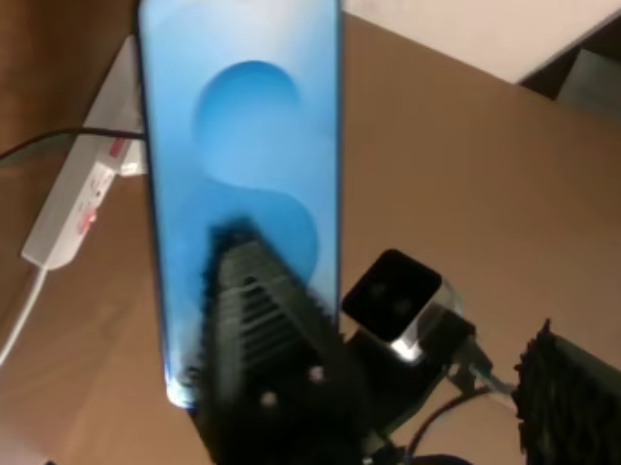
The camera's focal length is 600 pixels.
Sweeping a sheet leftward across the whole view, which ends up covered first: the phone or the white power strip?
The phone
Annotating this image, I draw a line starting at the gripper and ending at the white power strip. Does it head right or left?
Left
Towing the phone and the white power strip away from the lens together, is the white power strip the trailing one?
No
